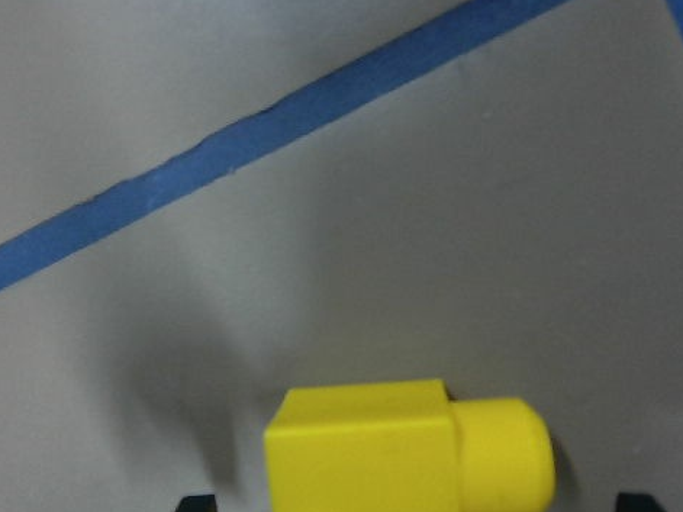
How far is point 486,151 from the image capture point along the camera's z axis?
6.16 inches

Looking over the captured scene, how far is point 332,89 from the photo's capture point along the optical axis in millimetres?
159

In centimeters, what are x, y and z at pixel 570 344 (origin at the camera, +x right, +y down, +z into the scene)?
(5.5, 2.1, 15.8)

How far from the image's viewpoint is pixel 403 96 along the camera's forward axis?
0.517 feet

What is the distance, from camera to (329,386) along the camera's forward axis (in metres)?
0.17

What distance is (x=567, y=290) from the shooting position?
15.7 centimetres

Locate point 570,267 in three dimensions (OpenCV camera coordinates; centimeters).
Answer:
(5.4, 0.3, 15.7)

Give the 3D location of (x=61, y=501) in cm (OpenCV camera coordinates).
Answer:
(-7.2, 6.3, 17.5)

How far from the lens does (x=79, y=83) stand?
0.17 metres

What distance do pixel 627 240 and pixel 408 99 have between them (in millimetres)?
61

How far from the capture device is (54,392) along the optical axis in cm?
17.2

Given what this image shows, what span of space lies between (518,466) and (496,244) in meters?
0.05

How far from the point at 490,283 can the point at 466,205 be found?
0.02m

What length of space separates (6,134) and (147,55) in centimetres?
4.0

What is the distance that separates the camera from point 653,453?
0.16m

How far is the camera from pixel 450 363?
0.529 ft

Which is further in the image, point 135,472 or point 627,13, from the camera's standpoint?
point 135,472

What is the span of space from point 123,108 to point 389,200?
67mm

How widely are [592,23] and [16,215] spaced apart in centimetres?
14.5
